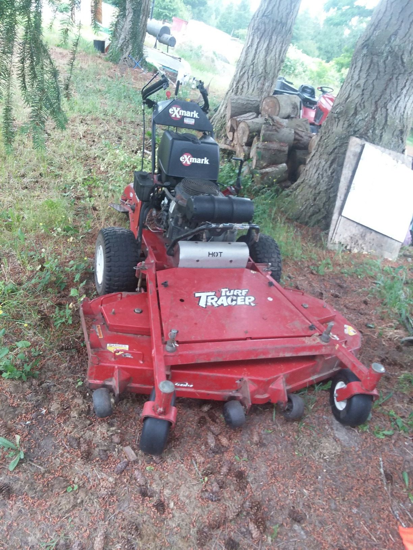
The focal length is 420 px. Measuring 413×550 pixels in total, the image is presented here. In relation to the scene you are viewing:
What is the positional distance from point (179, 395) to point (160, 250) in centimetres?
148

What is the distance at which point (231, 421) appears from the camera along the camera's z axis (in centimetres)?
246

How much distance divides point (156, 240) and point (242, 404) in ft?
5.85

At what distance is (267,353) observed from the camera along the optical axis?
2623 millimetres

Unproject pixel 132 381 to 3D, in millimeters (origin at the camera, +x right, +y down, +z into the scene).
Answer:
(-447, 640, 2551)

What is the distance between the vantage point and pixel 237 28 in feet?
119

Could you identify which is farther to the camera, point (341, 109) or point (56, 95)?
point (341, 109)

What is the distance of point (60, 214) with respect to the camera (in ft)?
14.6

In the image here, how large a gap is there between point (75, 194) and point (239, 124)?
8.40 feet

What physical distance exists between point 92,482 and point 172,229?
190cm

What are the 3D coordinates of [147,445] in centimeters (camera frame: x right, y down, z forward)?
(-31, 91, 225)

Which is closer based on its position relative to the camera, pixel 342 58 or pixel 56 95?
pixel 56 95

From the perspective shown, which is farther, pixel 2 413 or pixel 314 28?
pixel 314 28

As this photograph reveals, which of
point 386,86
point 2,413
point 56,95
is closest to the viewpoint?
point 56,95

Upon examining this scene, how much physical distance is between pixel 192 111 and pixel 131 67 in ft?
3.49

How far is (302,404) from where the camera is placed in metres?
2.66

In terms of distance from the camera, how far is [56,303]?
3383 mm

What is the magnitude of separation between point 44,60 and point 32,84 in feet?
0.39

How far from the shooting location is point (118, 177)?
213 inches

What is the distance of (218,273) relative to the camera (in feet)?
10.6

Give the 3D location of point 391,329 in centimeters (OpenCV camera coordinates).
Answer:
(166, 49, 381)

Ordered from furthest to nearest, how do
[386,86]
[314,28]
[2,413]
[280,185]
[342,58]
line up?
1. [314,28]
2. [342,58]
3. [280,185]
4. [386,86]
5. [2,413]

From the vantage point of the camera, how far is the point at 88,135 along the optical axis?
6.29 metres
